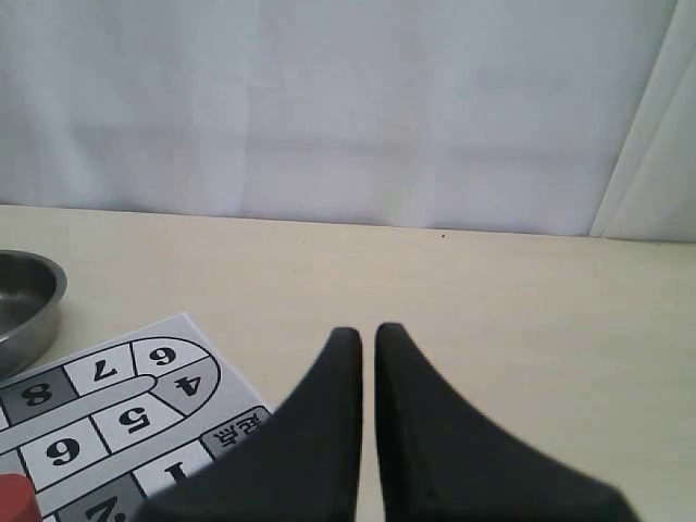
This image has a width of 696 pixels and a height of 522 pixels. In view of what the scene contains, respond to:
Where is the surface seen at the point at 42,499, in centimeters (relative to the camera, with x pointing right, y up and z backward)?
(-18.6, -15.9, -33.0)

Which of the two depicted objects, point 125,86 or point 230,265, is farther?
point 125,86

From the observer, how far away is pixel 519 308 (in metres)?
0.560

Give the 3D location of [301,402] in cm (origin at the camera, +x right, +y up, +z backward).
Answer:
(-0.7, -2.5, -8.3)

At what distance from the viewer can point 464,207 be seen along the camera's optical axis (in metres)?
0.726

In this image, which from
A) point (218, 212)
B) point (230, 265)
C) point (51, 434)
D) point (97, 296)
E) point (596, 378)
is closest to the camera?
point (51, 434)

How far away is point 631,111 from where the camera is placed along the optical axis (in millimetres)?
662

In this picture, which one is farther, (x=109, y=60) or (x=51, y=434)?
(x=109, y=60)

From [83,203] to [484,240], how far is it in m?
0.542

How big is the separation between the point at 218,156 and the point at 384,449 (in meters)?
0.638

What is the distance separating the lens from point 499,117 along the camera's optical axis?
66.8cm

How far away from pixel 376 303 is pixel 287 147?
255mm

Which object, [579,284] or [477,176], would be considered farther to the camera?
[477,176]

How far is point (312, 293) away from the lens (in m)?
0.563

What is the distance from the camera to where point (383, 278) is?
0.601m

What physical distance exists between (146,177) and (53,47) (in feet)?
0.595

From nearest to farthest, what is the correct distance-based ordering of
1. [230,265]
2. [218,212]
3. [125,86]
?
[230,265] → [125,86] → [218,212]

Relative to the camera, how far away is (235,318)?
0.514 meters

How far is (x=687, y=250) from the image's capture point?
718mm

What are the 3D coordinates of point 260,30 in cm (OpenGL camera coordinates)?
(-10.0, 24.1, -62.3)

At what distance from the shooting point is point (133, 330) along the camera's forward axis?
48.9 cm

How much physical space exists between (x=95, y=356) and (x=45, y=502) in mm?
143

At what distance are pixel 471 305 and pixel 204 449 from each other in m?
0.306
